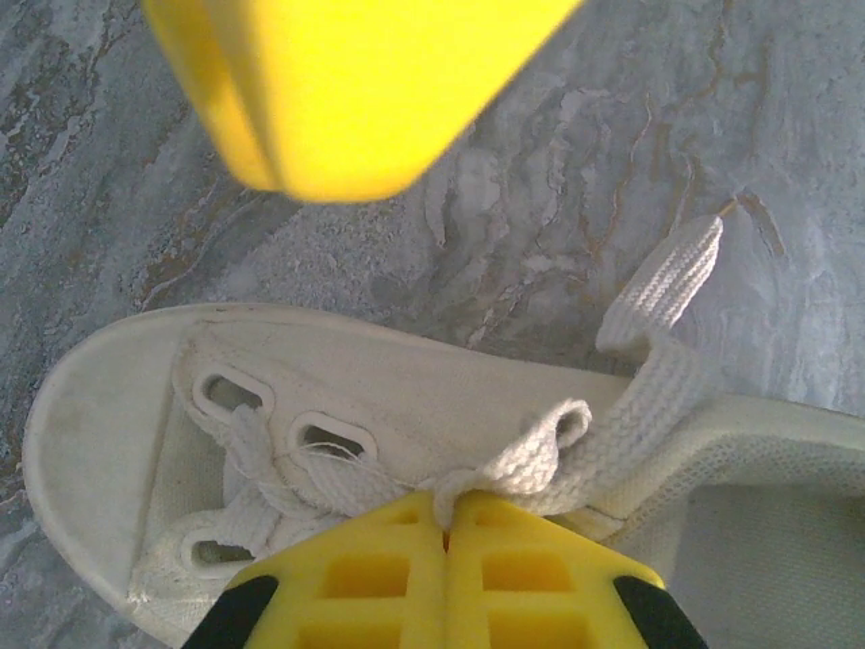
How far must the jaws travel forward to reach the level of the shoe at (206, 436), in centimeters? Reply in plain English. Only counting the approach direction, the shoe at (206, 436) is forward of the fingertip plane by 3.5 cm.
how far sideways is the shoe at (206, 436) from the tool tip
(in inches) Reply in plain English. The horizontal offset in the image from the tool tip to the shoe at (206, 436) is 2.3 in left.
